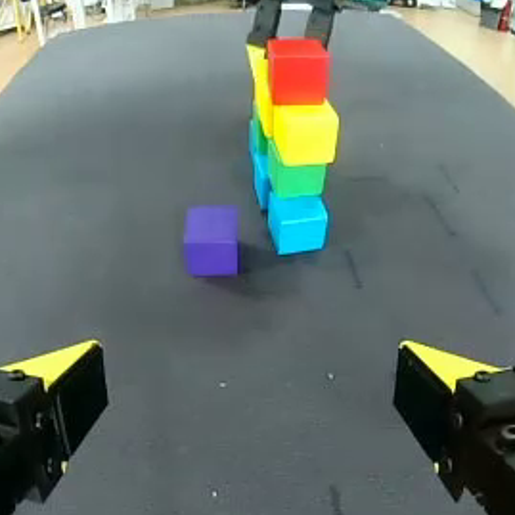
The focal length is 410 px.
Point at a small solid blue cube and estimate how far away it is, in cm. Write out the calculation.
Position in the image: (297, 219)
Endpoints: (298, 198), (298, 251)
Size in the image = 251 - 198 = 53 px
Physical size ≈ 3.4 cm
Distance from the camera = focal length · physical size / size in the image = 410 · 3.4 / 53 = 26.3 cm
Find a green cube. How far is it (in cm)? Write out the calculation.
Position in the image: (288, 180)
Endpoints: (270, 169), (326, 169)
Size in the image = 326 - 270 = 56 px
Physical size ≈ 3.3 cm
Distance from the camera = focal length · physical size / size in the image = 410 · 3.3 / 56 = 24.2 cm
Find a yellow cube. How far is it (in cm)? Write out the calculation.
Position in the image: (305, 129)
Endpoints: (272, 137), (337, 132)
Size in the image = √((337 - 272)² + (137 - 132)²) = 65 px
Physical size ≈ 3.6 cm
Distance from the camera = focal length · physical size / size in the image = 410 · 3.6 / 65 = 22.7 cm
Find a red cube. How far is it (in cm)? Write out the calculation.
Position in the image: (297, 58)
Endpoints: (270, 71), (328, 71)
Size in the image = 328 - 270 = 58 px
Physical size ≈ 3.1 cm
Distance from the camera = focal length · physical size / size in the image = 410 · 3.1 / 58 = 21.9 cm
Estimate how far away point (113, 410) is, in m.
0.175
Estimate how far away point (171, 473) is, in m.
0.153
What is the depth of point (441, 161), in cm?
34.1
